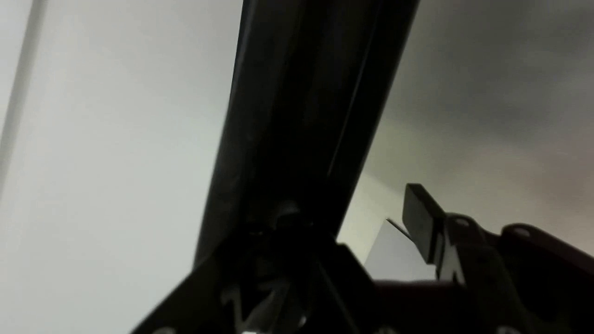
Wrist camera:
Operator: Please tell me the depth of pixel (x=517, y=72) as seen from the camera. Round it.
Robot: 38 cm
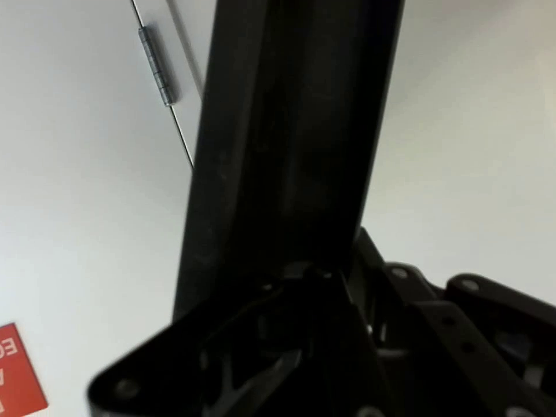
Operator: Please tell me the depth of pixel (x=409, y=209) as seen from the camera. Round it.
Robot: 68 cm
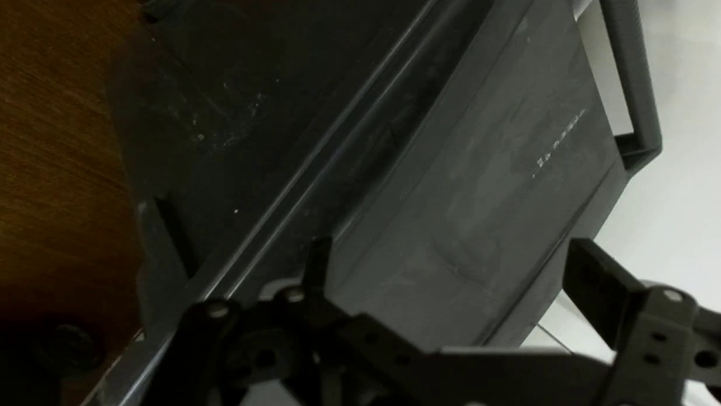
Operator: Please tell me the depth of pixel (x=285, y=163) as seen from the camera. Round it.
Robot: 36 cm
